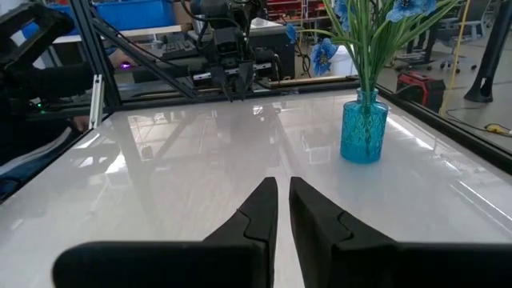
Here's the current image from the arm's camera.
Operator: Guess the length of the blue vase. A rough figure will do. Tell me briefly.
Robot: Approximately 11 centimeters.
Operator: 15 centimeters wide hole, the blue vase pass or not
Robot: Yes
Operator: Report the depth value at the blue vase. A rough figure will do. Answer in a sentence.
Robot: The depth is 37 centimeters.
